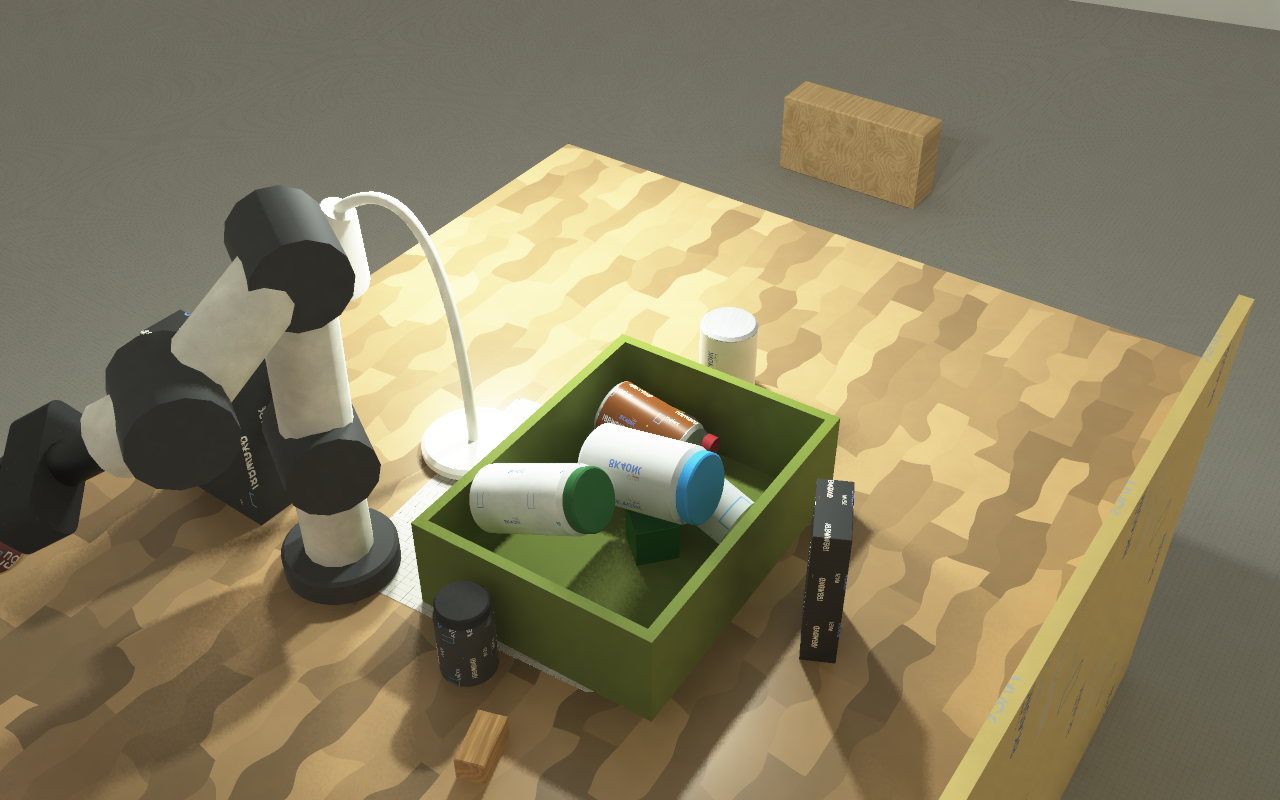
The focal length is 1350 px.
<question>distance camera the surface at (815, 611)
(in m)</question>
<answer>1.37 meters</answer>
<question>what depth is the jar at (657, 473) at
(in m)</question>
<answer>1.42 meters</answer>
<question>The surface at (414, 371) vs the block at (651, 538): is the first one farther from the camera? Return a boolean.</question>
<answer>true</answer>
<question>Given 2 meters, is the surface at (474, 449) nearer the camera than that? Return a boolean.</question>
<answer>true</answer>
